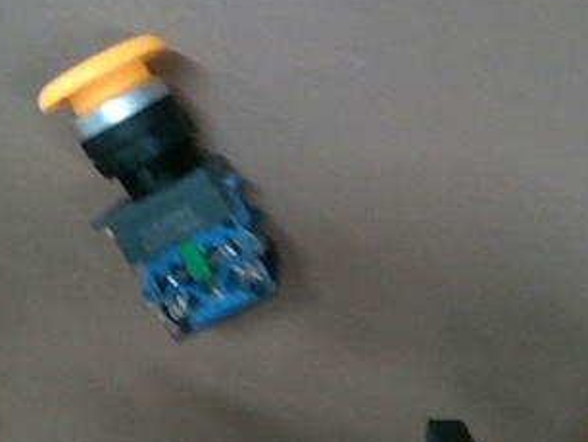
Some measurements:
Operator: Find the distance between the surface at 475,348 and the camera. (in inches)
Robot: approximately 9.2 in
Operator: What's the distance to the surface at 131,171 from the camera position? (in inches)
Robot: approximately 8.0 in
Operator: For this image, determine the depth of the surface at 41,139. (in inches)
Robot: approximately 9.0 in
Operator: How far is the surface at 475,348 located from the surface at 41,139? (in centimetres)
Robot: approximately 14.9 cm
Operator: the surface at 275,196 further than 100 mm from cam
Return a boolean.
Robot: true
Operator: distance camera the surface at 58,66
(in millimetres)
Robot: approximately 224 mm
